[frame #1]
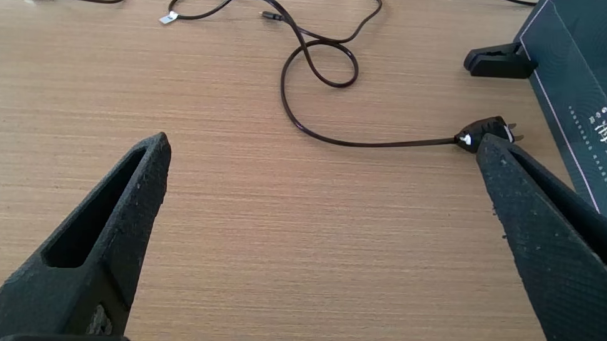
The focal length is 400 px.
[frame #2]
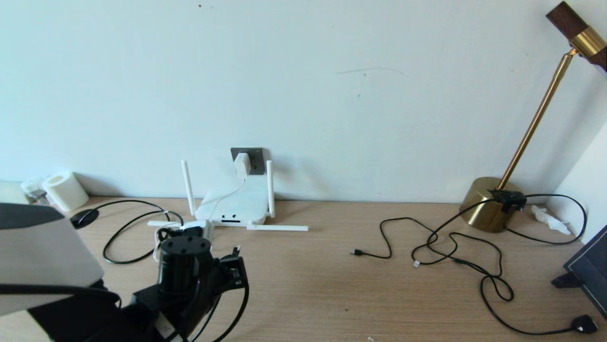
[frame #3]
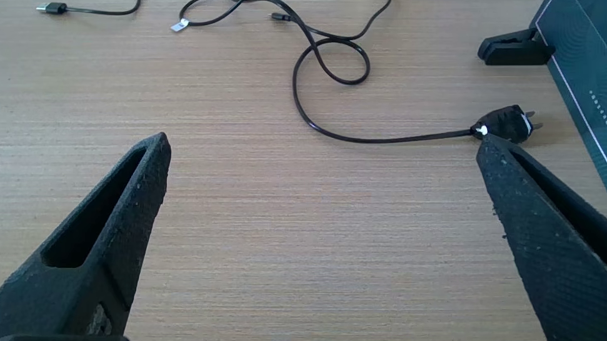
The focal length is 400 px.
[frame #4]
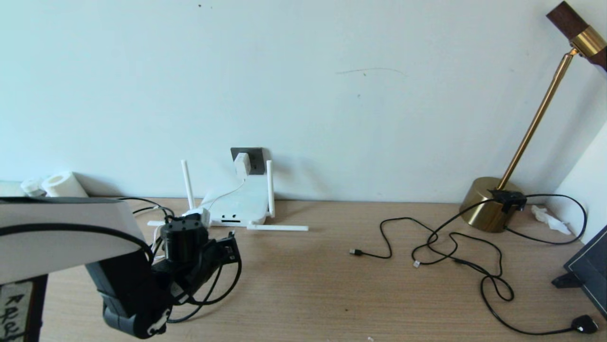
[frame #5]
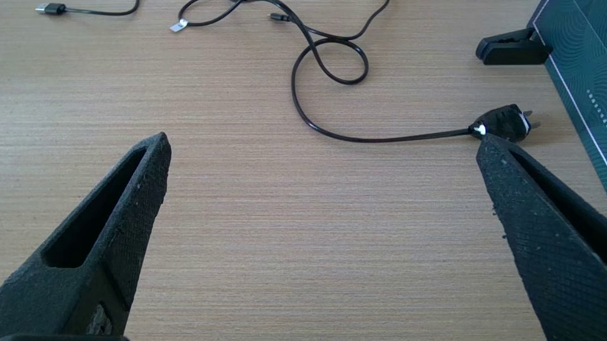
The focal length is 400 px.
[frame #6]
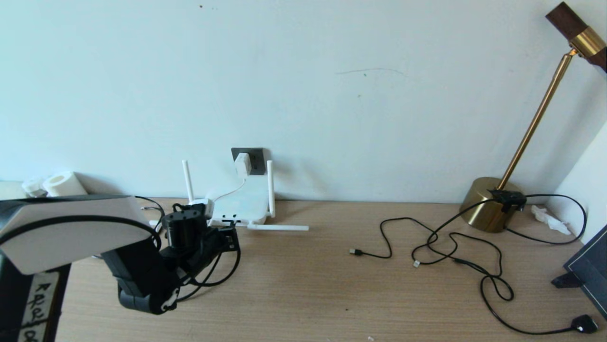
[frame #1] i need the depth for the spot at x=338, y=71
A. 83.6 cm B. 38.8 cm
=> B. 38.8 cm
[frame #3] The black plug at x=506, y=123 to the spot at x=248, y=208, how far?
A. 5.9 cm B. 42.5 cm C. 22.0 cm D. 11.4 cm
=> C. 22.0 cm
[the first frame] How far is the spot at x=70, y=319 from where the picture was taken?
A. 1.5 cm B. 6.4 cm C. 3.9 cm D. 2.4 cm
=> B. 6.4 cm
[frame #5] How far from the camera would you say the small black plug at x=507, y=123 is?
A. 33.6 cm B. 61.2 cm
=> A. 33.6 cm
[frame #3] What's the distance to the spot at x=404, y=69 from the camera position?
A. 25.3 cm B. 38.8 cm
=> B. 38.8 cm
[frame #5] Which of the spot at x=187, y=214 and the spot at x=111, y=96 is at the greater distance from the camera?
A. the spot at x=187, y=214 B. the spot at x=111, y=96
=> B. the spot at x=111, y=96
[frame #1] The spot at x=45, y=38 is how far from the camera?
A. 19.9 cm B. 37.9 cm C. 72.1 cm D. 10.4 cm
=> B. 37.9 cm
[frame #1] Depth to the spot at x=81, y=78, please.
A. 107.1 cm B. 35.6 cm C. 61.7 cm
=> B. 35.6 cm
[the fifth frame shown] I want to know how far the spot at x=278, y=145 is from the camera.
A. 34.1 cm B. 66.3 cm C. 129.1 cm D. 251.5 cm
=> A. 34.1 cm
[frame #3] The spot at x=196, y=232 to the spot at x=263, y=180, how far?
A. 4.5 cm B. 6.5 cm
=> B. 6.5 cm
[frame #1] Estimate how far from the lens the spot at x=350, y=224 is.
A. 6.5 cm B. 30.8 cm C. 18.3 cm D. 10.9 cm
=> B. 30.8 cm
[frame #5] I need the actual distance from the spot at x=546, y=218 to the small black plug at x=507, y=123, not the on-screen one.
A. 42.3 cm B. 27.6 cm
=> B. 27.6 cm
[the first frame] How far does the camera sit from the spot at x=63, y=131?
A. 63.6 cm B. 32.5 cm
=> B. 32.5 cm
